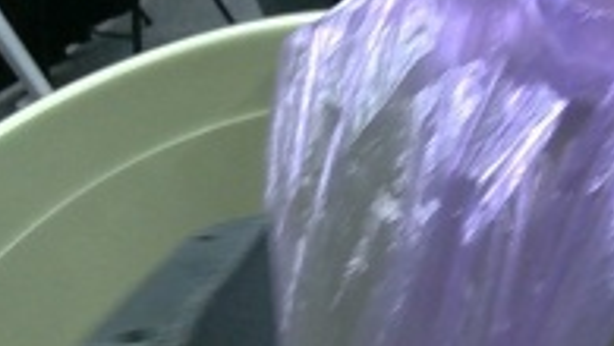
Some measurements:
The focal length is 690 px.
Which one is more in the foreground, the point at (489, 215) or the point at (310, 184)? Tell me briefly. The point at (489, 215) sits closer.
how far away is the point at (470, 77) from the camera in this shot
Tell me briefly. The depth is 14.9 centimeters.
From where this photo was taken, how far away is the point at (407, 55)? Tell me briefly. The depth is 16.0 centimeters.
